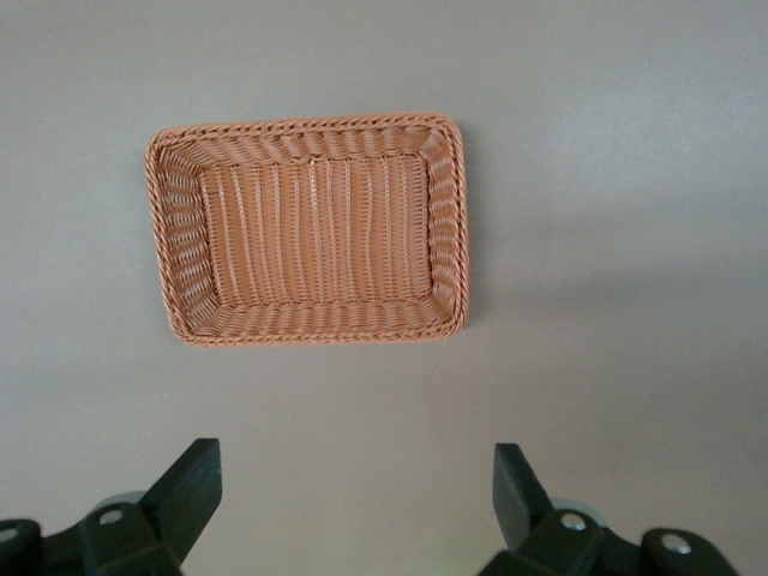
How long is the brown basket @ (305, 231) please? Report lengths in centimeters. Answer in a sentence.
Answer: The overall length of the brown basket @ (305, 231) works out to 34.4 cm.
